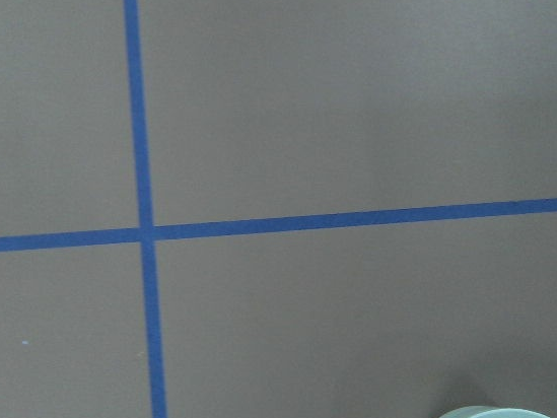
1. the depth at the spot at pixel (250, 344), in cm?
Roughly 32.6 cm.
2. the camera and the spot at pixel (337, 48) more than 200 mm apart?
Yes.
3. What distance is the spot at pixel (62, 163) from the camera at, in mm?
Roughly 329 mm.
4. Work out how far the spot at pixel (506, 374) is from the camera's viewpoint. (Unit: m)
Roughly 0.338 m.
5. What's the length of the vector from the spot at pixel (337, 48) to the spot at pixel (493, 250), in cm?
Roughly 18.8 cm.
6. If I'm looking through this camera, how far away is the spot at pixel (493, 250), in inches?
Roughly 13.7 in.
